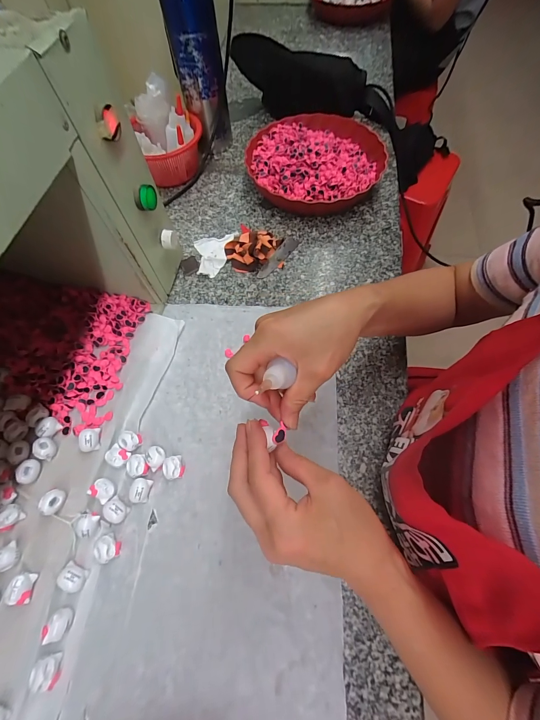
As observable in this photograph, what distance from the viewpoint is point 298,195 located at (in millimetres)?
523

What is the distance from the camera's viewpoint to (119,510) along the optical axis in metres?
0.335

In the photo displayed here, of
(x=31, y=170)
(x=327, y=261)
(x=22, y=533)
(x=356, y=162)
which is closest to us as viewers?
(x=31, y=170)

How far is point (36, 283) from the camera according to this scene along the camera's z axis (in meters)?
0.449

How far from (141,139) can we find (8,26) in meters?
0.306

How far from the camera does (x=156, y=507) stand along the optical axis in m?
0.352

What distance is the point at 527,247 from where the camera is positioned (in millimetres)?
269

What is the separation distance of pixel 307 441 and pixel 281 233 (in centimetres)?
35.7

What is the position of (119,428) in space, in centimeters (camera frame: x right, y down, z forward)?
(-18.7, 8.5, 37.9)

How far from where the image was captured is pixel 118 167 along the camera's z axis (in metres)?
0.327

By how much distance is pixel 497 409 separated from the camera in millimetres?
210

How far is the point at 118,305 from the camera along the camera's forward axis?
438 mm

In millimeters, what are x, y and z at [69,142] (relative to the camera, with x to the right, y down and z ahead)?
(-170, -184, 259)

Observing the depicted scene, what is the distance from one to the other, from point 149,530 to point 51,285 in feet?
1.218

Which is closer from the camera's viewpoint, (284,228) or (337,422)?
(337,422)

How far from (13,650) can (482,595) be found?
410 mm

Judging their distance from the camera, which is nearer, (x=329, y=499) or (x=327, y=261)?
(x=329, y=499)

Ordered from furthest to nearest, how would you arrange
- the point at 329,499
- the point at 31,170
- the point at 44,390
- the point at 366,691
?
the point at 44,390, the point at 366,691, the point at 31,170, the point at 329,499

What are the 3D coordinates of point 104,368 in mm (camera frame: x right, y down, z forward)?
(-218, 11, 403)

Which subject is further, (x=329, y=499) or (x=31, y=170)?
(x=31, y=170)

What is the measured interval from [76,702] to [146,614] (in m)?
0.084

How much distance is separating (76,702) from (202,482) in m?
0.213

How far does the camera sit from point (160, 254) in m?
0.455
